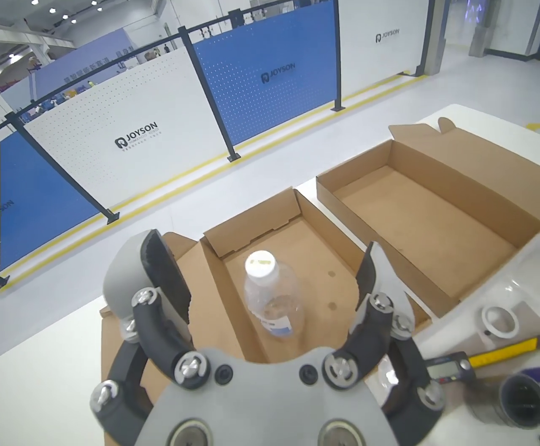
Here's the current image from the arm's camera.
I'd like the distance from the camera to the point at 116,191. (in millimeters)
2049 mm.

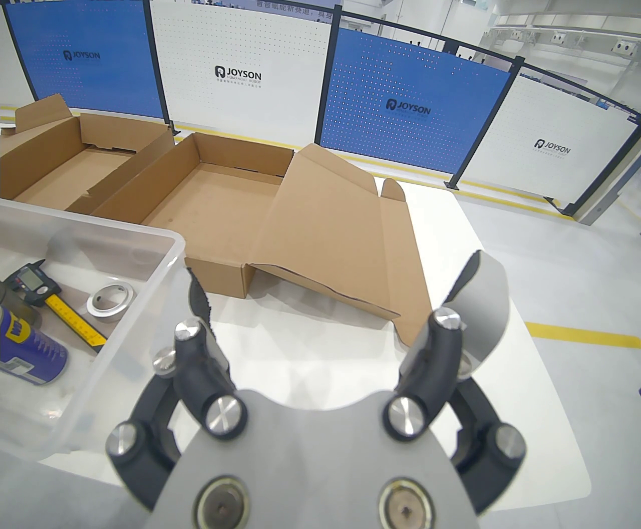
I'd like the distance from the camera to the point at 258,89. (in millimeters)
2085 mm.

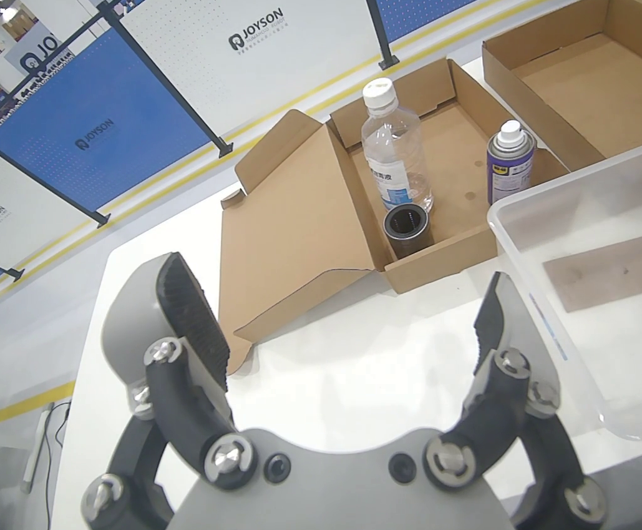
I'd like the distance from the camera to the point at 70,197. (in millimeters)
2813 mm.

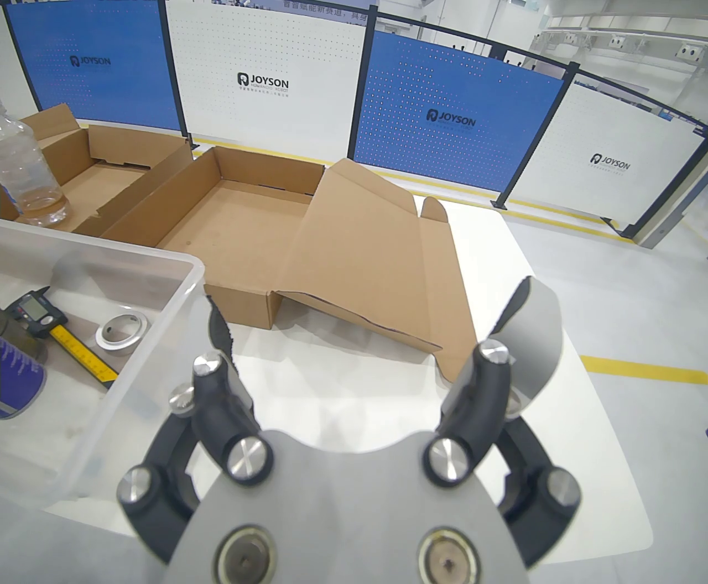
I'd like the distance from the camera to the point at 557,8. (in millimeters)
2035 mm.

